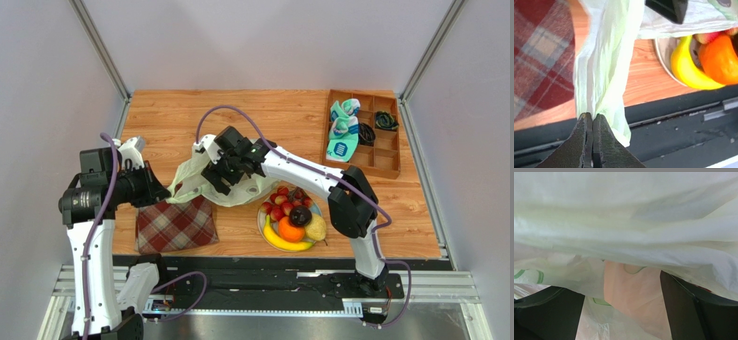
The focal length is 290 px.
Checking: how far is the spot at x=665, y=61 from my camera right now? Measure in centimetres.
Approximately 47.7 cm.

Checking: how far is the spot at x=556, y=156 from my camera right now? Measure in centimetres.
Approximately 9.0 cm.

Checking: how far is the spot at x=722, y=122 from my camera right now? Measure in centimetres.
Approximately 58.8 cm.

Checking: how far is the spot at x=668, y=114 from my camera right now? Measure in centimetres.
Approximately 52.5 cm.

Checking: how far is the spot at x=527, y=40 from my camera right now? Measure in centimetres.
Approximately 34.0 cm.

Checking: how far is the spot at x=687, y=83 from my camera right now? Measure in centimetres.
Approximately 47.4 cm.

